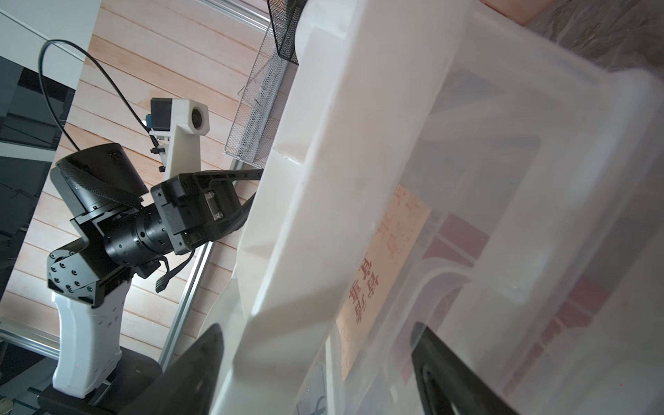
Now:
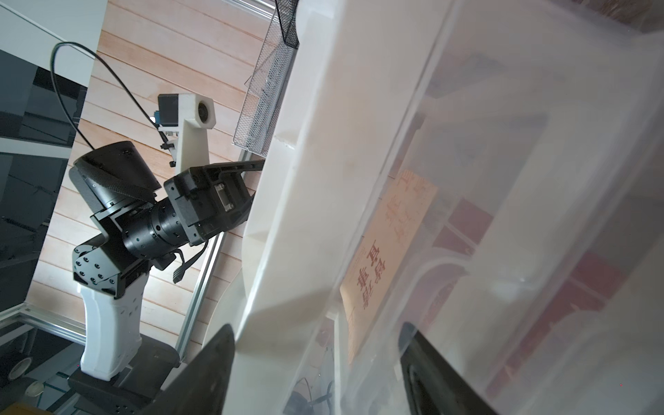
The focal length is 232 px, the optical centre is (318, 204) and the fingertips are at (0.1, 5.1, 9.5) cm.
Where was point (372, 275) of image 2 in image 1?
[364, 289]
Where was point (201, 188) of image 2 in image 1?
[190, 195]
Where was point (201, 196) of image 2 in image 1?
[189, 203]
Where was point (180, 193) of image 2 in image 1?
[167, 200]
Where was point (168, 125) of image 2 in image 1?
[160, 129]
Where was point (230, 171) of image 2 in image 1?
[221, 179]
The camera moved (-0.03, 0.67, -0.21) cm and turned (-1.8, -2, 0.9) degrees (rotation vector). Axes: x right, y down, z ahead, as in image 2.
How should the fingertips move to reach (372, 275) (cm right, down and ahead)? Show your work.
Same point in image 1: (364, 289)
Lens distortion: small, but non-square pixels can throw off triangulation
Estimated depth ≈ 12.3 cm
Right of the camera ≈ 2.8 cm
Down from the camera ≈ 3.5 cm
From the fingertips = (right, down, depth) - fingertips = (2.8, 3.5, 12.3) - (0.1, 5.1, 9.5) = (2.7, -1.6, 2.8) cm
Between the fingers? no
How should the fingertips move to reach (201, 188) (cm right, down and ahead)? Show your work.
Same point in image 1: (190, 195)
Lens distortion: small
Corrected for the turn = (190, 195) rotated by (1.8, 2, -0.9) degrees = (200, 190)
Parallax in y = 190 - 188 = 2 px, too small to triangulate
Estimated depth ≈ 22.5 cm
Right of the camera ≈ -11.3 cm
Down from the camera ≈ -1.4 cm
From the fingertips = (right, down, depth) - fingertips = (-11.3, -1.4, 22.5) - (0.1, 5.1, 9.5) = (-11.4, -6.5, 13.0) cm
Between the fingers? no
